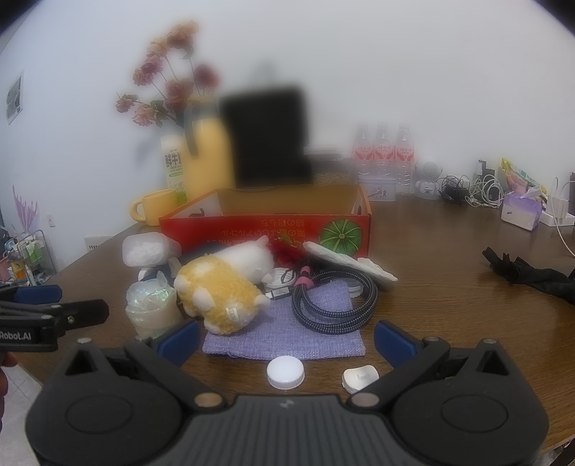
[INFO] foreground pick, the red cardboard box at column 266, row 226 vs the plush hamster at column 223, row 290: plush hamster
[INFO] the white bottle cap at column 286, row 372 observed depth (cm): 19.2
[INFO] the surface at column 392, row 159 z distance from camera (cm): 69.4
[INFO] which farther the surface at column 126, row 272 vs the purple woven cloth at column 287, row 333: surface at column 126, row 272
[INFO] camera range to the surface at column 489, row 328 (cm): 21.3
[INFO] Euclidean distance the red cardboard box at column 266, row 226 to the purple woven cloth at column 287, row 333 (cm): 16.9
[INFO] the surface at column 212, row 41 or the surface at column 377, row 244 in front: surface at column 377, row 244
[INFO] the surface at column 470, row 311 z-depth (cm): 24.2
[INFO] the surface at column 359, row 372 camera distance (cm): 18.4
